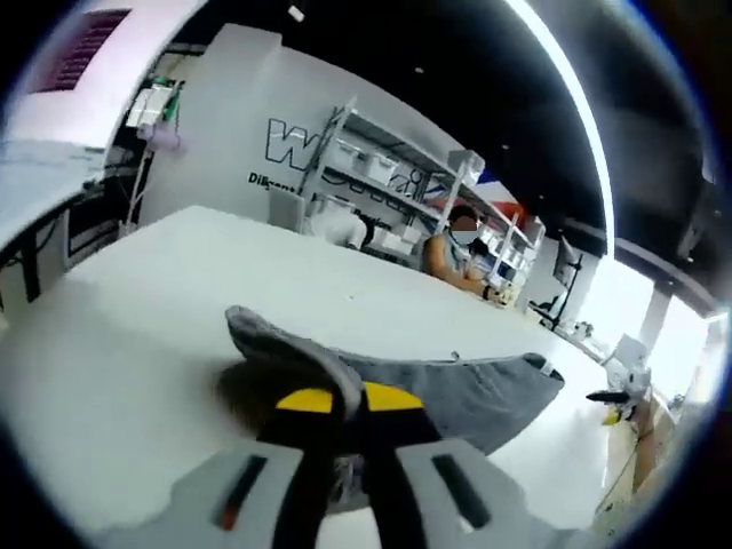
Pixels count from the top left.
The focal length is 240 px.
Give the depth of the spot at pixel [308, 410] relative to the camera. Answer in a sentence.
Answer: The scene depth at the spot at pixel [308, 410] is 0.08 metres.
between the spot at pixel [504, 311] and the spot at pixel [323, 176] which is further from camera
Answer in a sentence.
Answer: Depth comparison of the spot at pixel [504, 311] and the spot at pixel [323, 176]: the farther is the spot at pixel [323, 176].
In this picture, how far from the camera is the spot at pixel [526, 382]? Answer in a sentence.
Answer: The distance from the camera to the spot at pixel [526, 382] comes out to 0.35 metres.
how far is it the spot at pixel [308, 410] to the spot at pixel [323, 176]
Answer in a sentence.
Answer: The distance of the spot at pixel [308, 410] from the spot at pixel [323, 176] is about 2.72 metres.
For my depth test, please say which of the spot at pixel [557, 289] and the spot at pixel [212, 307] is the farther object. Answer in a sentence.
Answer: Of the spot at pixel [557, 289] and the spot at pixel [212, 307], the one farther from the camera is the spot at pixel [557, 289].
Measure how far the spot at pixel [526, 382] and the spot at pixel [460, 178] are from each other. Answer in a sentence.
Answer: The actual distance between the spot at pixel [526, 382] and the spot at pixel [460, 178] is close to 2.65 metres.
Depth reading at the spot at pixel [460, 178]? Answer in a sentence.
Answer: The camera is separated from the spot at pixel [460, 178] by 2.47 metres.
